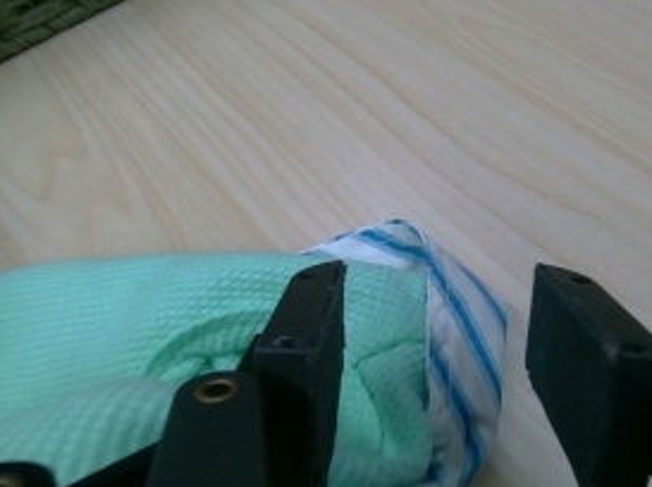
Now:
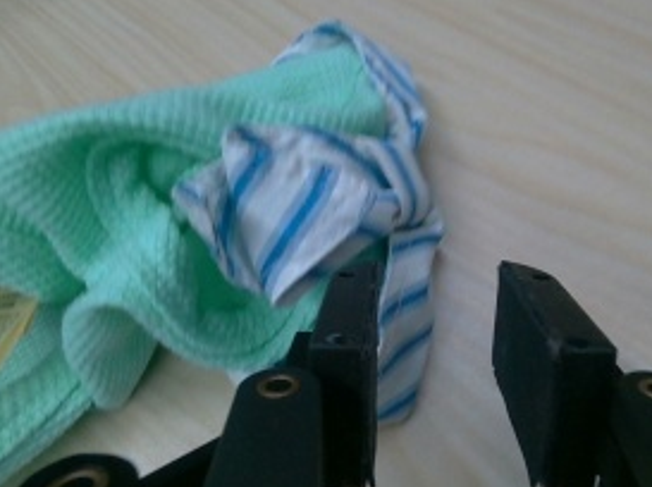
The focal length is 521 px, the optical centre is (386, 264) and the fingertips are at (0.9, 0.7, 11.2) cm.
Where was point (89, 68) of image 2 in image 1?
[182, 162]
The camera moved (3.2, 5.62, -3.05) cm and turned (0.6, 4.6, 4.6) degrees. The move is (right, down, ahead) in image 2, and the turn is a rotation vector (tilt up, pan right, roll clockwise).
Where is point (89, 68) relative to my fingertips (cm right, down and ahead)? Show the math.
Match in image 1: (182, 162)
Lens distortion: small
Without the rotation = (182, 162) rotated by (-0.6, -4.6, -4.6) degrees = (125, 183)
Parallax in y = 183 - 68 = 115 px
Pixels from centre = 183 - 264 = -81 px
Depth = (focal length * move down - pixels from centre * move ahead) / parallax = (521 * 5.62 - (-81) * (-3.05)) / 115 = (2928.02 - 247.05) / 115 = 2680.97 / 115 = 23.3 cm
Right of the camera: about -13.4 cm
Down from the camera: about -8.9 cm
Offset = (right, down, depth) - fingertips = (-13.4, -8.9, 23.3) - (0.9, 0.7, 11.2) = (-14.3, -9.6, 12.1) cm
Between the fingers? no
